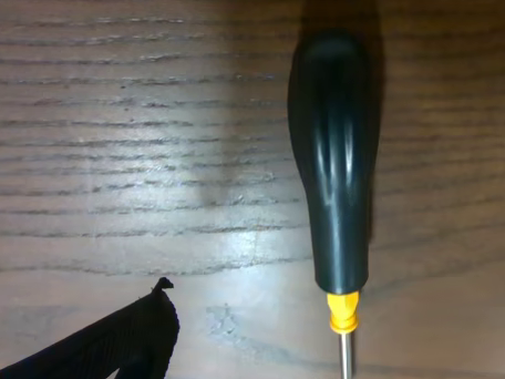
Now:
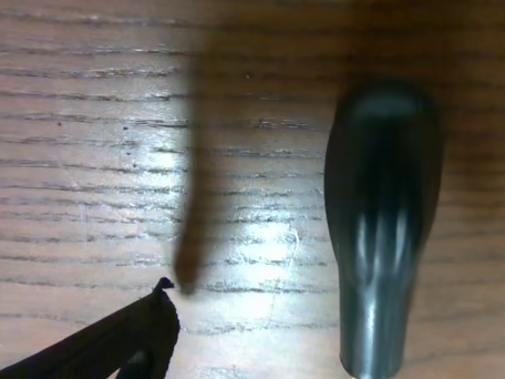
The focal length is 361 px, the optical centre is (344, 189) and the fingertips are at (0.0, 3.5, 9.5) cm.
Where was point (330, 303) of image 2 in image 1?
[305, 237]
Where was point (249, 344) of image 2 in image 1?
[238, 281]
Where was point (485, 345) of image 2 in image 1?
[442, 268]
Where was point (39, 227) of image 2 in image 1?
[50, 181]
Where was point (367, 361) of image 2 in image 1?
[337, 275]
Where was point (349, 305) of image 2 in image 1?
[316, 223]
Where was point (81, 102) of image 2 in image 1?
[85, 66]
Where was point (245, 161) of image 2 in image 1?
[224, 111]
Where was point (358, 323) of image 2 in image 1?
[325, 239]
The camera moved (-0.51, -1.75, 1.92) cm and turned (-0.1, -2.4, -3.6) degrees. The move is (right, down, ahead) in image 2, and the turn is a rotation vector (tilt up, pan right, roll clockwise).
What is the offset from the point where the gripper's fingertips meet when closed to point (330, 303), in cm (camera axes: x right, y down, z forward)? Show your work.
Match in image 1: (305, 237)
Lens distortion: small
With the camera's turn undone = (305, 237) rotated by (0.1, 2.4, 3.6) degrees = (317, 234)
Shift in y = 234 - 303 = -69 px
Pixels from centre = 234 - 189 = 45 px
Depth = (focal length * move down - pixels from centre * move ahead) / shift = (361 * (-1.75) - 45 * 1.92) / (-69) = (-631.75 - 86.4) / (-69) = -718.15 / (-69) = 10.4 cm
Right of the camera = (x - centre x) * depth / focal length = (330 - 344) * 10.4 / 361 = -0.4 cm
Down from the camera = (y - centre y) * depth / focal length = (303 - 189) * 10.4 / 361 = 3.3 cm
Offset = (right, down, depth) - fingertips = (-0.4, 3.3, 10.4) - (0.0, 3.5, 9.5) = (-0.4, -0.2, 0.9) cm
Would the fingertips close on that exact spot? maybe
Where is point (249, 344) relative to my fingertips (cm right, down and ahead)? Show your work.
Match in image 1: (238, 281)
Lens distortion: small
With the camera's turn undone = (238, 281) rotated by (0.1, 2.4, 3.6) degrees = (249, 273)
Shift in y = 273 - 344 = -71 px
Pixels from centre = 273 - 189 = 84 px
Depth = (focal length * move down - pixels from centre * move ahead) / shift = (361 * (-1.75) - 84 * 1.92) / (-71) = (-631.75 - 161.28) / (-71) = -793.03 / (-71) = 11.2 cm
Right of the camera = (x - centre x) * depth / focal length = (249 - 344) * 11.2 / 361 = -2.9 cm
Down from the camera = (y - centre y) * depth / focal length = (344 - 189) * 11.2 / 361 = 4.8 cm
Offset = (right, down, depth) - fingertips = (-2.9, 4.8, 11.2) - (0.0, 3.5, 9.5) = (-2.9, 1.3, 1.7) cm
Would the fingertips close on that exact spot? no
